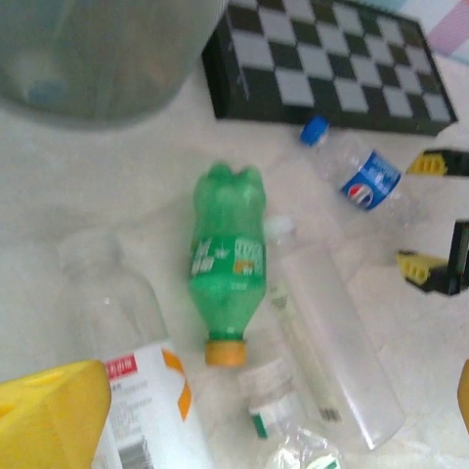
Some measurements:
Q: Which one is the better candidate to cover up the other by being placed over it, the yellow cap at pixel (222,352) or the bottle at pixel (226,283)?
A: The bottle.
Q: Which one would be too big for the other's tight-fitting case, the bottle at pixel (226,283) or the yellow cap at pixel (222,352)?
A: The bottle.
